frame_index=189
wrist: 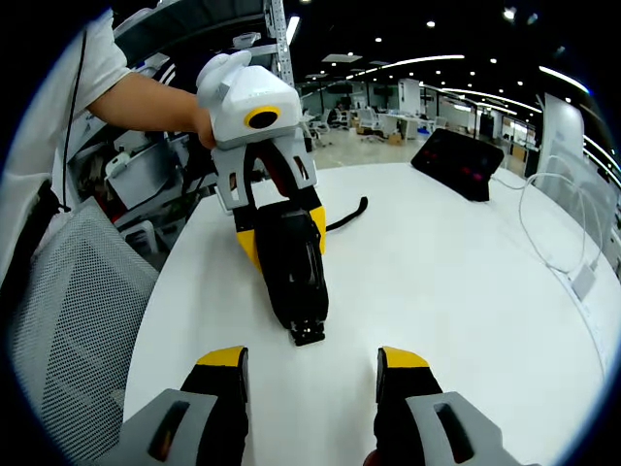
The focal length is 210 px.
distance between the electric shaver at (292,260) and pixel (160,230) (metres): 1.525
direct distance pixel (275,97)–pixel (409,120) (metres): 4.611
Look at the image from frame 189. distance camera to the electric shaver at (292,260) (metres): 0.137
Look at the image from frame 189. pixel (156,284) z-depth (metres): 0.221
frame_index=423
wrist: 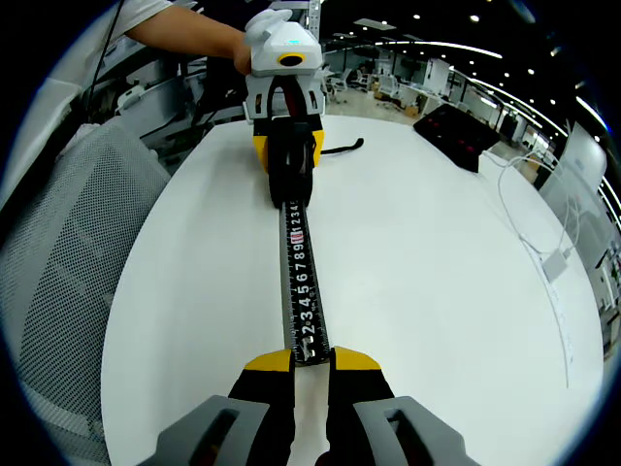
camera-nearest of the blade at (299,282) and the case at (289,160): blade
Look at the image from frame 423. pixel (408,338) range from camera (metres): 0.136
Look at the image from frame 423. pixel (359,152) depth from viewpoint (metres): 0.316
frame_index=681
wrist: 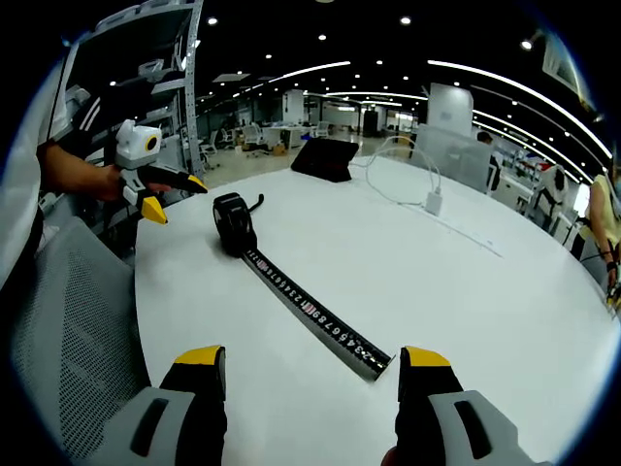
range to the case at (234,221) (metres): 0.271
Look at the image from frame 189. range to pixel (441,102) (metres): 3.483
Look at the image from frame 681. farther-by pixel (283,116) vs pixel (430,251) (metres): 4.562
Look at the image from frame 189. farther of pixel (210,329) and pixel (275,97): pixel (210,329)
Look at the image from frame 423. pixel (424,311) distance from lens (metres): 0.149
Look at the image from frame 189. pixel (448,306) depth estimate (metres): 0.157
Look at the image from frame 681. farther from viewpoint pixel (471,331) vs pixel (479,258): pixel (479,258)
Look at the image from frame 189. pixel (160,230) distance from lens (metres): 1.190
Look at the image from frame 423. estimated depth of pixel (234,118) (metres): 0.856
